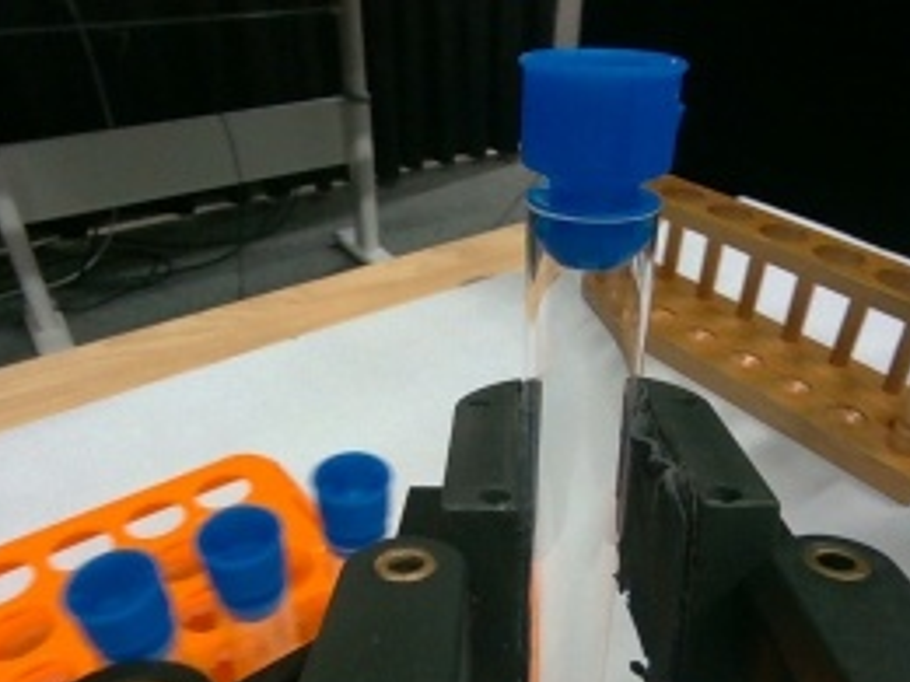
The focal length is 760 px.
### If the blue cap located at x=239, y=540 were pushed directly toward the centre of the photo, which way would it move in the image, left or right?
Right

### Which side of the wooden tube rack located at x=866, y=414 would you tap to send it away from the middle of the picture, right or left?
Left

